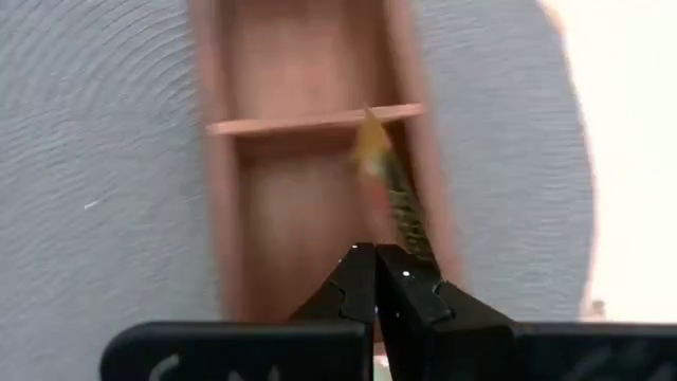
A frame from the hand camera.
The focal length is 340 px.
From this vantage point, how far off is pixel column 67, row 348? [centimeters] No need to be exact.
Approximately 13 centimeters.
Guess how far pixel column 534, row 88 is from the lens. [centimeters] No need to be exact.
Approximately 19 centimeters.
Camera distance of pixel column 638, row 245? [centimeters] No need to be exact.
Approximately 19 centimeters.
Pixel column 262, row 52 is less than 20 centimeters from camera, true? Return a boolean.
True
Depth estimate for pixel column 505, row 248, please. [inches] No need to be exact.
Approximately 7 inches.
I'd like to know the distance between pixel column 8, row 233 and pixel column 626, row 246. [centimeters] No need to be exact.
Approximately 30 centimeters.
